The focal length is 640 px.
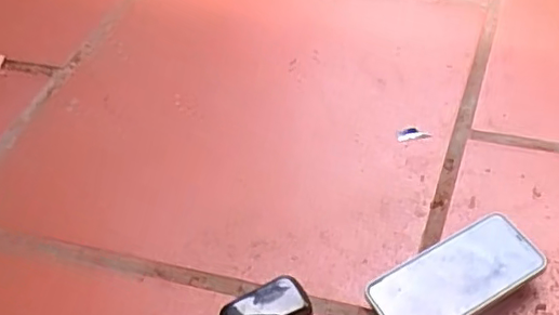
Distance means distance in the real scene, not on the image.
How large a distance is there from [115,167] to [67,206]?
6.9cm

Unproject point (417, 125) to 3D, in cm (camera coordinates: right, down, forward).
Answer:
(15.8, -3.7, 72.5)

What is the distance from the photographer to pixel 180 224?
0.69m

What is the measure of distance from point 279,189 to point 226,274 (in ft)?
0.37

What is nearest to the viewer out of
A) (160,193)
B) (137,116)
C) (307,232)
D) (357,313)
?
(357,313)

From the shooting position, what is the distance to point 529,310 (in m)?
0.55

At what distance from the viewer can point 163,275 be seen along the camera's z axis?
2.127 feet

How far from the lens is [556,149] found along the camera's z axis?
67.1cm

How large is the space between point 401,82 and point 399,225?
0.720 ft

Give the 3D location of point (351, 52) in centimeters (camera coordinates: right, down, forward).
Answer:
(9.4, -13.3, 83.5)

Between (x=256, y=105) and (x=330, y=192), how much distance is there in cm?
18.0

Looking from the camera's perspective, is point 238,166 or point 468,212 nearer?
point 468,212

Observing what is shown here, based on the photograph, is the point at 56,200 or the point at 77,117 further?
the point at 77,117

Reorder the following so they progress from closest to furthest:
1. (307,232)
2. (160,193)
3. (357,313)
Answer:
(357,313) < (307,232) < (160,193)

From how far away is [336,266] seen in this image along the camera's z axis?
614mm

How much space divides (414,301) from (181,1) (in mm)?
601

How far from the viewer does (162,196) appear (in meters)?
0.73

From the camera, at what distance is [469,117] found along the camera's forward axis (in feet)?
2.38

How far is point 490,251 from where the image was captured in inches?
22.06

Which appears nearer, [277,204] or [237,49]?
[277,204]

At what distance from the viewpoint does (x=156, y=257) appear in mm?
665

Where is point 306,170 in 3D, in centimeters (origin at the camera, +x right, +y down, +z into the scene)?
(3.1, 1.5, 71.0)

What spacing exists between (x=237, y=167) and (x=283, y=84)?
14.4 cm
